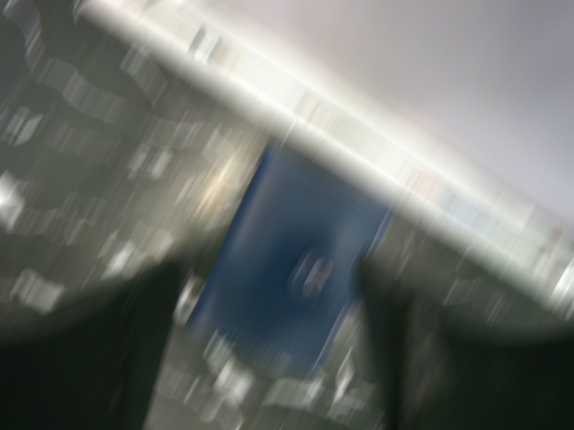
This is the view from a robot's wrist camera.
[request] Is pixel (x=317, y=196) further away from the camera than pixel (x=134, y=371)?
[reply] yes
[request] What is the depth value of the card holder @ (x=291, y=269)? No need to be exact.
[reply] 18 cm
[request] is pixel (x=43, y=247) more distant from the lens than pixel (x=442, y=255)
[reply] no
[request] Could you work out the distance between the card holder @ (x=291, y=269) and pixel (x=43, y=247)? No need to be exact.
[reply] 13 cm
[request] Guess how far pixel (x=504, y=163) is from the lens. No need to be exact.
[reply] 19 cm
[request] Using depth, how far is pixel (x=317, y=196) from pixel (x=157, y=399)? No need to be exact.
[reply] 14 cm
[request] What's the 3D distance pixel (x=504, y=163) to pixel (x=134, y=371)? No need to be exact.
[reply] 20 cm
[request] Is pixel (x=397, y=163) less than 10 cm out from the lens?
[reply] no
